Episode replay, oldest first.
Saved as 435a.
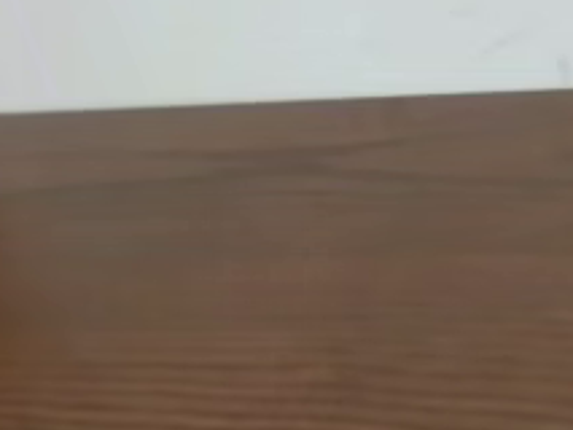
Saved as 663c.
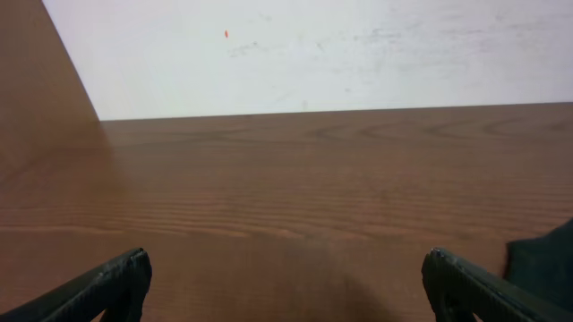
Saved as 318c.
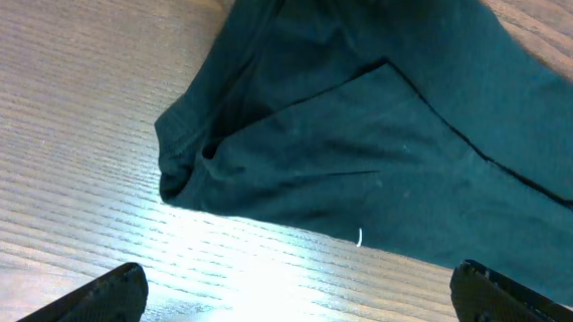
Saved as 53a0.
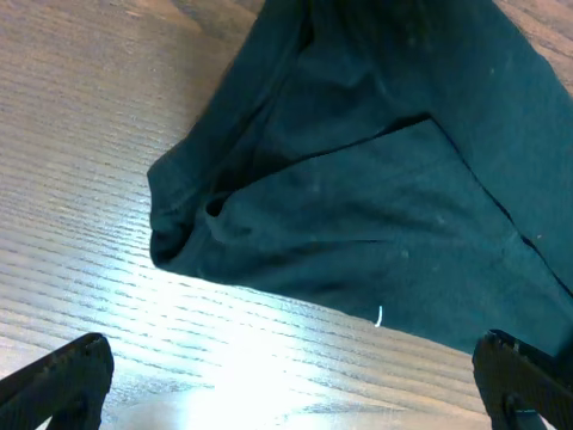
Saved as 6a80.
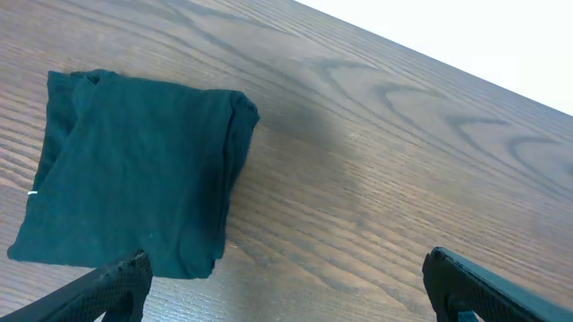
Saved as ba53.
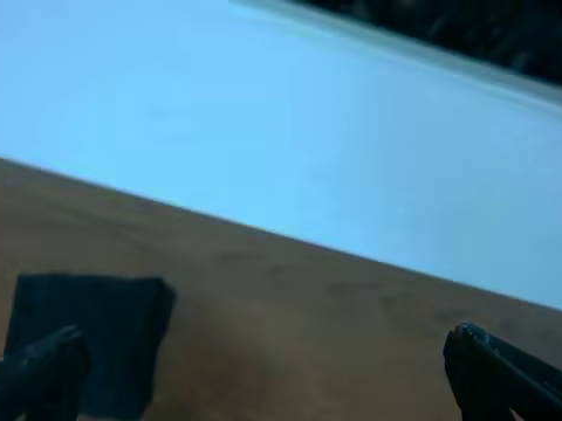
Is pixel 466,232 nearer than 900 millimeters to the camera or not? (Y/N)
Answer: Y
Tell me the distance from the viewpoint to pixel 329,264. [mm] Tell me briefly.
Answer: Measured from the camera, pixel 329,264 is 700 millimeters away.
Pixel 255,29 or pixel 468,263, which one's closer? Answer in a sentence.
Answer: Of pixel 468,263 and pixel 255,29, the camera is closer to pixel 255,29.
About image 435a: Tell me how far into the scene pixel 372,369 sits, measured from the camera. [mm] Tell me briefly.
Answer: The distance from the camera to pixel 372,369 is 376 millimeters.
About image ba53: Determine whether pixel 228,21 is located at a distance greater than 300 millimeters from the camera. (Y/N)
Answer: Y
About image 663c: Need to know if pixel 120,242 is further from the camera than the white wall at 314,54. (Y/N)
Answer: N
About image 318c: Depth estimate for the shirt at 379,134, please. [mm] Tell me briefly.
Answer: The camera depth at the shirt at 379,134 is 207 millimeters.
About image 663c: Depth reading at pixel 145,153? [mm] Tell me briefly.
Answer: The distance between the lens and pixel 145,153 is 519 millimeters.
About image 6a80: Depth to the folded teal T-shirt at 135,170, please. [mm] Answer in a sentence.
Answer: Along the camera's viewing axis, the folded teal T-shirt at 135,170 is 256 millimeters out.
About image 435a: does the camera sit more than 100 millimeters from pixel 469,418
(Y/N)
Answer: Y
